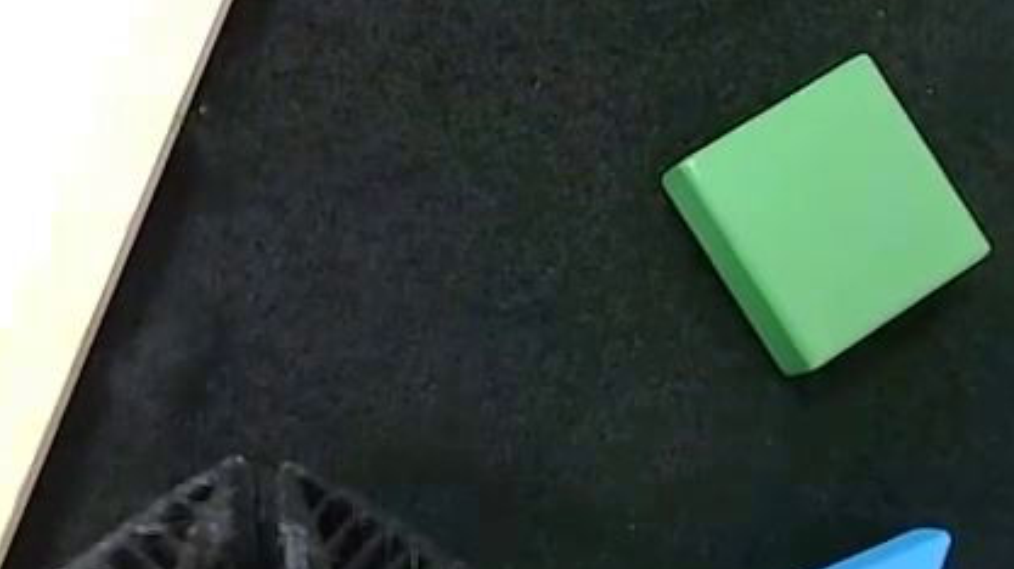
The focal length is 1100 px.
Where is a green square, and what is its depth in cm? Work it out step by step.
Position in the image: (825, 210)
Edges: (761, 113), (892, 317)
Apparent size = sqrt((892 - 761)^2 + (317 - 113)^2) = 242 px
Real size: about 3.6 cm
Depth = focal length * real size / apparent size = 1100 * 3.6 / 242 = 16.4 cm
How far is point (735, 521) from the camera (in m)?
0.163
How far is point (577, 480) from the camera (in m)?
0.160
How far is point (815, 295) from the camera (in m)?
0.160
